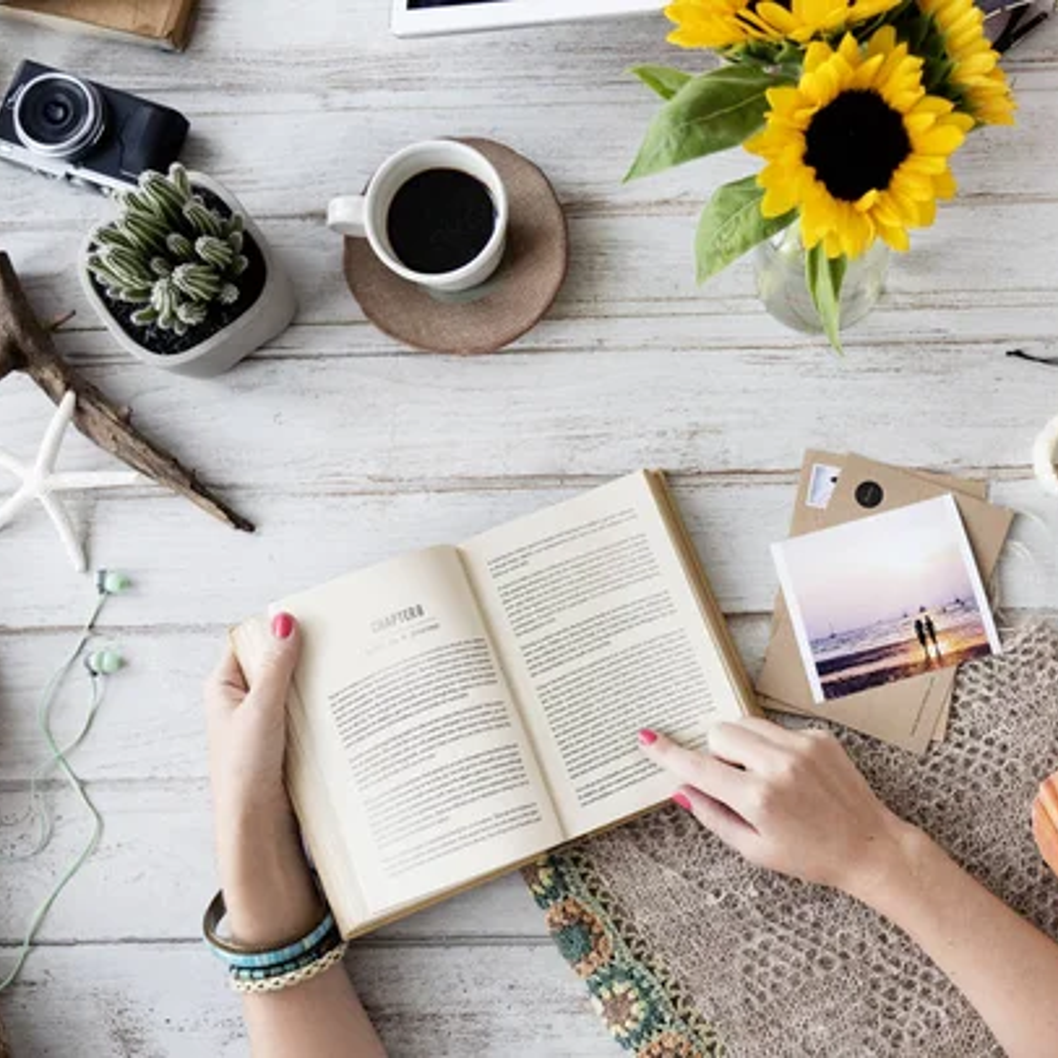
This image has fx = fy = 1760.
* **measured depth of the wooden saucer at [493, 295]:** 104.8 centimetres.
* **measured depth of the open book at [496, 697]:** 100.3 centimetres.
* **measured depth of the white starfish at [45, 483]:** 104.7 centimetres.
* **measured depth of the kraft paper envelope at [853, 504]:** 103.9 centimetres.
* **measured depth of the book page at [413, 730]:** 98.8 centimetres.
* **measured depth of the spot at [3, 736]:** 105.1 centimetres.
